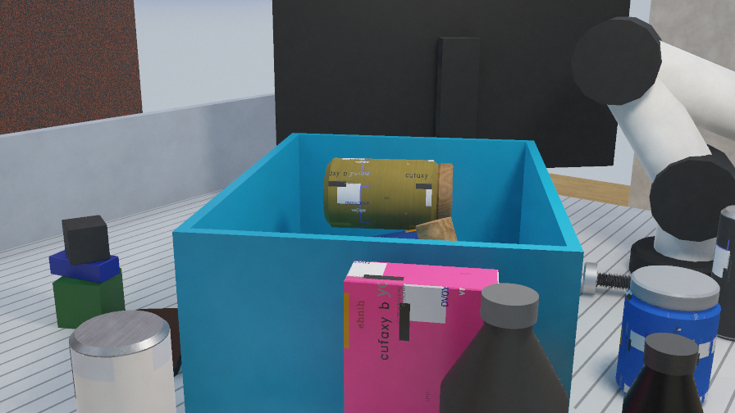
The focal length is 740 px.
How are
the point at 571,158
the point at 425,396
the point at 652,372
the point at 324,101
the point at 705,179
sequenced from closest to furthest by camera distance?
the point at 652,372 → the point at 425,396 → the point at 705,179 → the point at 324,101 → the point at 571,158

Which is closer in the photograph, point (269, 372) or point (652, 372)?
point (652, 372)

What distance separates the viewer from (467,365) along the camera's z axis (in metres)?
0.391

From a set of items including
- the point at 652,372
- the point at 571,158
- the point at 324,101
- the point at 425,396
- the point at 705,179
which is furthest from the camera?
the point at 571,158

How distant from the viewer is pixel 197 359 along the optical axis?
0.579 metres

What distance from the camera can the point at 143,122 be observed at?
1.156 m

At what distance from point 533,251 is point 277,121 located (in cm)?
61.8

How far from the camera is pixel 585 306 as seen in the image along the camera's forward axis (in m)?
0.841

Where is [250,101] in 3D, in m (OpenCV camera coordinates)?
(-0.213, -0.192, 1.338)

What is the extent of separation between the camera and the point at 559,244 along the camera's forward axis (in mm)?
567

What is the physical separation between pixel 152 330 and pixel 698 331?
43.2cm

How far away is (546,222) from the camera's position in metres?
0.650

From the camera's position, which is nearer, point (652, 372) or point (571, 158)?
point (652, 372)

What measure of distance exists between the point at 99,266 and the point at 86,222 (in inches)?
1.94

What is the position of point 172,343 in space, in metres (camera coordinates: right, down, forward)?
(-0.193, 0.136, 0.727)

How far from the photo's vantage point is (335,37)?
104.3 centimetres

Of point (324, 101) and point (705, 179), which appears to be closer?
point (705, 179)

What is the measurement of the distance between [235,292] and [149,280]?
38.6cm

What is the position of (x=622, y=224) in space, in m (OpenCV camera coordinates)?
(0.394, 0.027, 1.138)

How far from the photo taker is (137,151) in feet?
3.790

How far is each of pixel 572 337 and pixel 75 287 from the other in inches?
19.87

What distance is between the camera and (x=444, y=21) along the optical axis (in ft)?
3.480

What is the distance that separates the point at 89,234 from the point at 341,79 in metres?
0.448
